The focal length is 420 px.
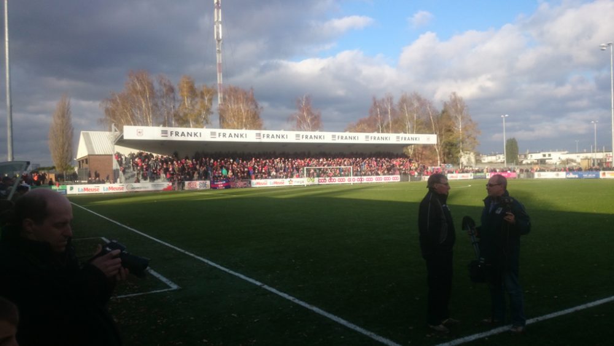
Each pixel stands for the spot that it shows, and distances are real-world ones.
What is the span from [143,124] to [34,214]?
189 feet

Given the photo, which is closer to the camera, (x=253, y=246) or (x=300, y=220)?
(x=253, y=246)

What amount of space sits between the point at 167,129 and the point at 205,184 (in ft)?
20.8

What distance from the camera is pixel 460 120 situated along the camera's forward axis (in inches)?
2702

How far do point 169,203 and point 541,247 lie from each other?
778 inches

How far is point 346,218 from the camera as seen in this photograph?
15438 millimetres

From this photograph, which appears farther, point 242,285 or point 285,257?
point 285,257

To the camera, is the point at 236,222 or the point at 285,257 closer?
the point at 285,257

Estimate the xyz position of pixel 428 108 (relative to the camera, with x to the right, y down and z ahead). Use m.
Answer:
(20.13, -10.65, 69.19)

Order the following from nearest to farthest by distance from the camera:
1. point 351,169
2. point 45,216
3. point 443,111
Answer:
point 45,216
point 351,169
point 443,111

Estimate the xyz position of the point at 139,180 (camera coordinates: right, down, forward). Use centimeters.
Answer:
(-1562, 74, 3897)

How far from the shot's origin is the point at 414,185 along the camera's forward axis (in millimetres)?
40438

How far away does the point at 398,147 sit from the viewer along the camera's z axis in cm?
5975

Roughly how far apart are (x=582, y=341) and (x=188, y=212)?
16512 mm

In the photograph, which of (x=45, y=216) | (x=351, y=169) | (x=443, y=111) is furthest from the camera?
(x=443, y=111)

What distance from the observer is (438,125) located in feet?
241

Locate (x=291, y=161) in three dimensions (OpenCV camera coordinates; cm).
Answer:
(-190, -141, 5072)

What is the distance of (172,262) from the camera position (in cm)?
907

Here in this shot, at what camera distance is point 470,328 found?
199 inches

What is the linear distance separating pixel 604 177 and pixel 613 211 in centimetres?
4034

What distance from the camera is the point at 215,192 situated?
35938mm

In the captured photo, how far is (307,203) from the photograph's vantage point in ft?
72.2

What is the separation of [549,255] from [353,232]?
5.15 m
